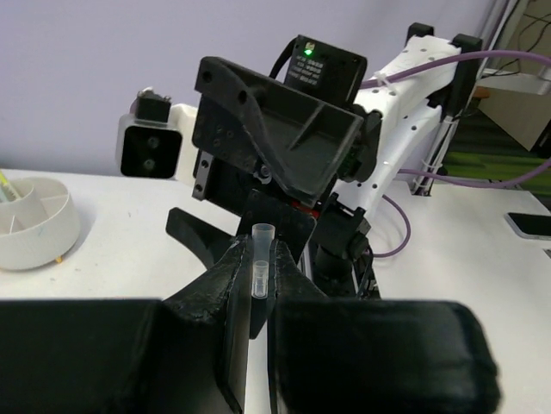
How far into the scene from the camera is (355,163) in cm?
30.1

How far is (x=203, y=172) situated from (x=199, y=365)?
20.4 cm

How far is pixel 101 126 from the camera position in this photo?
729 millimetres

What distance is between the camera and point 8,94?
2.243 feet

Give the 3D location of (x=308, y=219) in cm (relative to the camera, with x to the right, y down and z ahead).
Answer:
(2.2, 0.6, 22.2)

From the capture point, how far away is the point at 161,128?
234mm

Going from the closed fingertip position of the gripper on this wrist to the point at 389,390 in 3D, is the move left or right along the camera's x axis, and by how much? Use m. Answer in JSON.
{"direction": "right", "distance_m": 0.016}

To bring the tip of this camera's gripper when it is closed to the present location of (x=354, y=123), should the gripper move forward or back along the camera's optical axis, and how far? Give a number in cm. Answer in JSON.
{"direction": "forward", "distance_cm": 3.4}

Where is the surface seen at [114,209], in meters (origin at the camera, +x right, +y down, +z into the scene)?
(-0.324, -0.002, 0.676)

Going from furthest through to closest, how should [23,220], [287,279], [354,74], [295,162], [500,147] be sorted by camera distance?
[500,147], [23,220], [354,74], [295,162], [287,279]

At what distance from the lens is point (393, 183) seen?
830 mm

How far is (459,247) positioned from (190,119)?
0.63 metres

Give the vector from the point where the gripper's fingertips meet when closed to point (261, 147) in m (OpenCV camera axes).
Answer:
(-0.001, -0.047, 0.016)

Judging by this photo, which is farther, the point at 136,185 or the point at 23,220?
the point at 136,185

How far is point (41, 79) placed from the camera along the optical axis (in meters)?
0.67

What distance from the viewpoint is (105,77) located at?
0.66m

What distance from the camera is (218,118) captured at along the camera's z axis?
0.22m

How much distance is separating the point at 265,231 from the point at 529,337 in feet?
1.93

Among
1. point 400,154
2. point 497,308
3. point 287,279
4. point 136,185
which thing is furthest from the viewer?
point 136,185

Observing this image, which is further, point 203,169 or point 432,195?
point 432,195

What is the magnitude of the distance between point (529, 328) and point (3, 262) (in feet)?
2.74

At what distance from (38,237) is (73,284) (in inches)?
3.51

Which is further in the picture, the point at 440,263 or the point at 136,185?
the point at 136,185

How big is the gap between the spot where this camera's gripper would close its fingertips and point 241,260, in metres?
0.04

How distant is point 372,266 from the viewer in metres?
0.61

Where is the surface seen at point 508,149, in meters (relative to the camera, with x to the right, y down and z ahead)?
(2.009, -0.521, 2.886)

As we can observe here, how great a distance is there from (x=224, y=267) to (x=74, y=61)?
71.8cm
